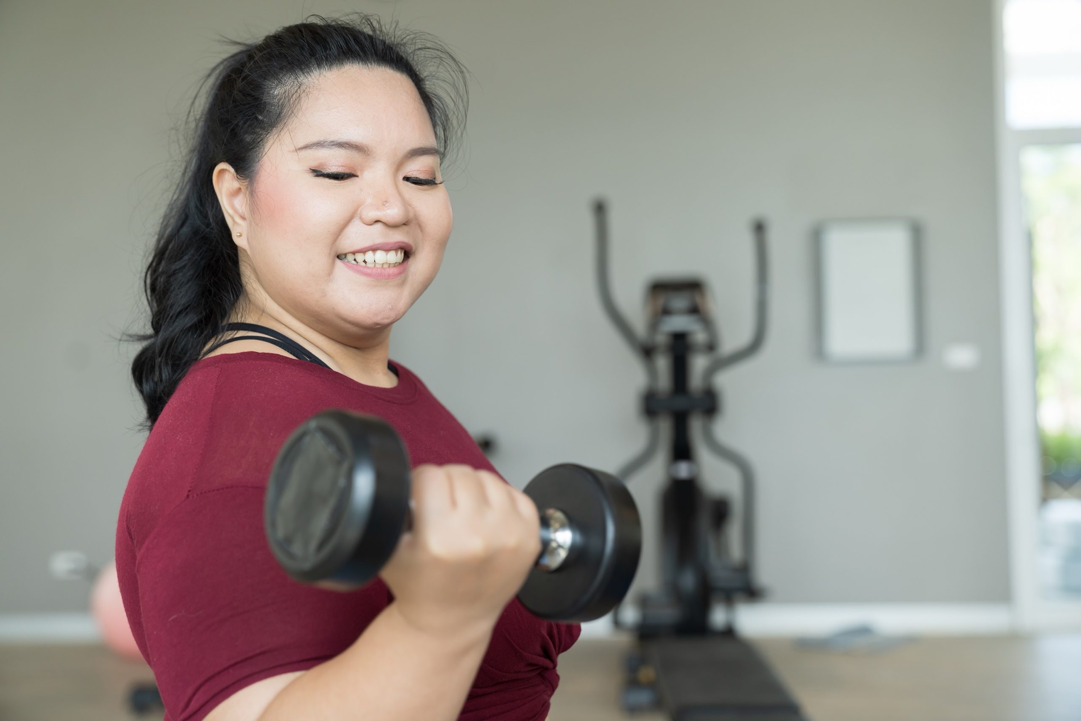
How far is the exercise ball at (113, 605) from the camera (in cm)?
276.6
